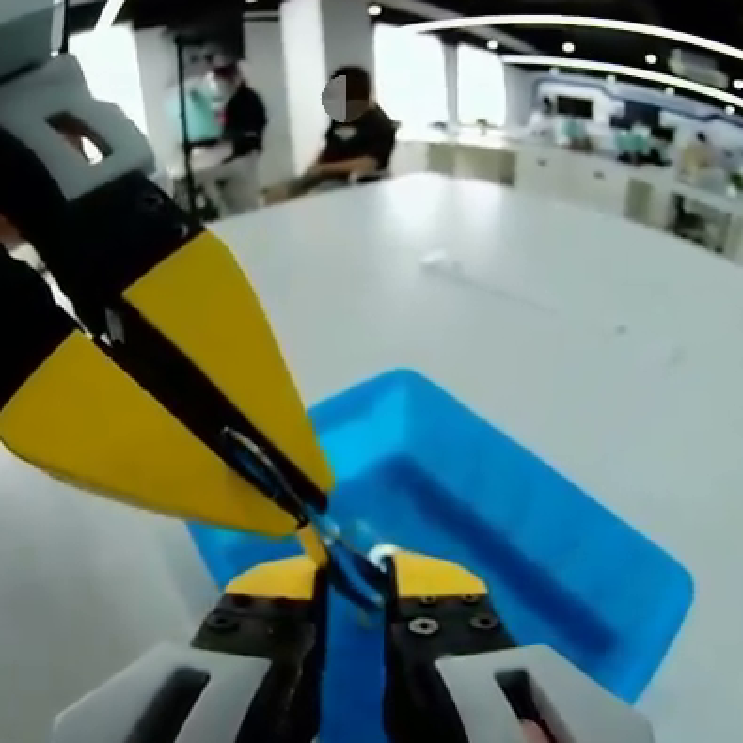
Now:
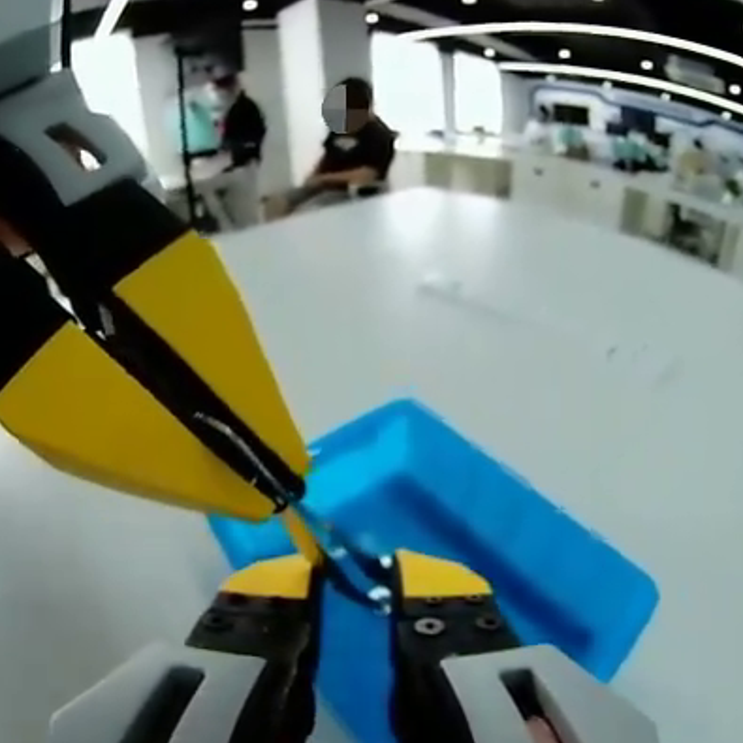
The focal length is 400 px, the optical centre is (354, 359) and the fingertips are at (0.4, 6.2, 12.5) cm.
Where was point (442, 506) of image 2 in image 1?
[445, 491]
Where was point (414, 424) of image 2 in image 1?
[414, 397]
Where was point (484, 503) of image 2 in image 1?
[492, 485]
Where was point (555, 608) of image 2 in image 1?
[572, 603]
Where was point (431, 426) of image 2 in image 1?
[435, 400]
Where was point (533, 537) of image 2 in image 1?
[546, 522]
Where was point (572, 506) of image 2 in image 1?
[587, 491]
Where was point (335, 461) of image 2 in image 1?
[326, 436]
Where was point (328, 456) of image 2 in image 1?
[318, 429]
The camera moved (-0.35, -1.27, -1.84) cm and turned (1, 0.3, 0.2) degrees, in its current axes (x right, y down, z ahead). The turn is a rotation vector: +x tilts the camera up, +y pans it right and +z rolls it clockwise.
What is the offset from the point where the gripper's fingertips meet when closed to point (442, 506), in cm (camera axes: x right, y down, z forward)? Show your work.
In image 1: (445, 491)
Lens distortion: small
With the camera's turn undone = (445, 491) rotated by (-1, -0.3, -0.2) degrees = (444, 498)
Parallax in y = 498 - 506 = -8 px, too small to triangulate
Estimated depth ≈ 20.7 cm
Right of the camera ≈ 4.9 cm
Down from the camera ≈ 8.2 cm
Offset = (right, down, depth) - fingertips = (4.9, 8.2, 20.7) - (0.4, 6.2, 12.5) = (4.5, 2.0, 8.2) cm
Between the fingers? no
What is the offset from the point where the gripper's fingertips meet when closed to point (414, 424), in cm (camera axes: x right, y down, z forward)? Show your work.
In image 1: (414, 397)
Lens distortion: small
With the camera's turn undone = (414, 397) rotated by (-1, -0.3, -0.2) degrees = (412, 404)
Parallax in y = 404 - 424 = -20 px
Pixels from centre = 404 - 359 = 45 px
Depth = (focal length × move down - pixels from centre × move ahead) / parallax = (400 × (-1.27) - 45 × (-1.84)) / (-20) = (-508 - (-82.8)) / (-20) = -425.2 / (-20) = 21.3 cm
Right of the camera = (x - centre x) × depth / focal length = (414 - 354) × 21.3 / 400 = 3.2 cm
Down from the camera = (y - centre y) × depth / focal length = (424 - 359) × 21.3 / 400 = 3.5 cm
Offset = (right, down, depth) - fingertips = (3.2, 3.5, 21.3) - (0.4, 6.2, 12.5) = (2.8, -2.7, 8.8) cm
Between the fingers? no
